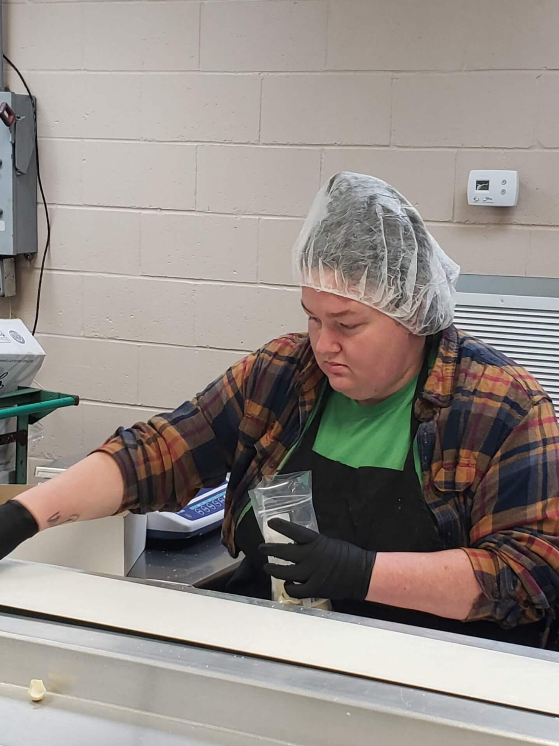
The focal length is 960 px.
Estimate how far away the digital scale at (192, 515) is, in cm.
207.4
